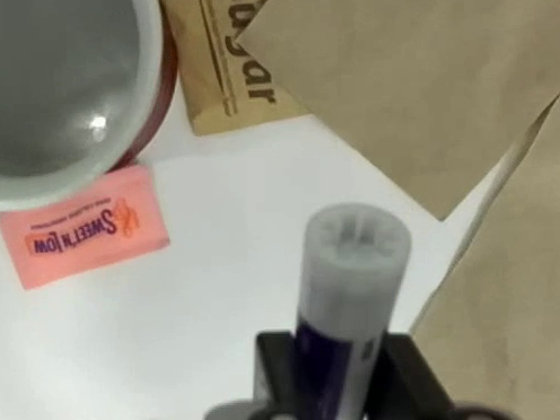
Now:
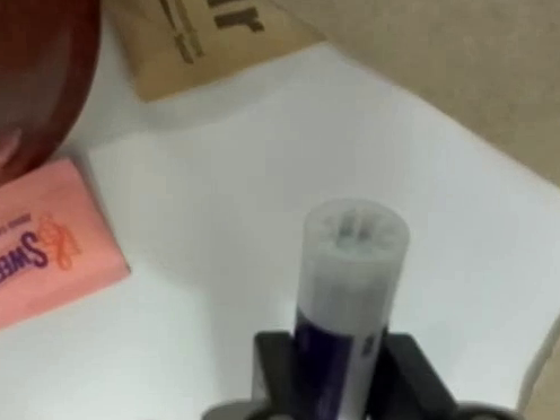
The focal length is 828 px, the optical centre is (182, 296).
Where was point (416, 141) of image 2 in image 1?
[356, 181]
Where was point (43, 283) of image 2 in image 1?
[110, 245]
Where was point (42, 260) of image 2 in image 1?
[112, 229]
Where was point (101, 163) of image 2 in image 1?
[162, 170]
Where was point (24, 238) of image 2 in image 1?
[103, 213]
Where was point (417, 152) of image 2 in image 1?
[356, 188]
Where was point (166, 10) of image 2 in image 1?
[220, 82]
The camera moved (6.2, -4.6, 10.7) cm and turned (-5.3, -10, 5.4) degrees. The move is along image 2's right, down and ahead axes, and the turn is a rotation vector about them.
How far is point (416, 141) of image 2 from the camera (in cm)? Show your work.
Match in image 1: (356, 181)
Lens distortion: small
With the camera's turn undone = (356, 181) rotated by (5.3, 10, -5.4) degrees = (503, 69)
Disparity in x = 503 − 416 = 87 px
Pixels from centre = 503 − 182 = 321 px
Depth = (focal length × move right − pixels from centre × move ahead) ÷ disparity = (828 × 6.2 − 321 × 10.7) ÷ 87 = (5133.6 − 3434.7) ÷ 87 = 1698.9 ÷ 87 = 19.5 cm
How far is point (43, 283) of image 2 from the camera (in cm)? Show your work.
Match in image 1: (110, 245)
Lens distortion: small
With the camera's turn undone = (110, 245) rotated by (5.3, 10, -5.4) degrees = (247, 168)
Disparity in x = 247 − 43 = 204 px
Pixels from centre = 247 − 182 = 65 px
Depth = (focal length × move right − pixels from centre × move ahead) ÷ disparity = (828 × 6.2 − 65 × 10.7) ÷ 204 = (5133.6 − 695.5) ÷ 204 = 4438.1 ÷ 204 = 21.8 cm
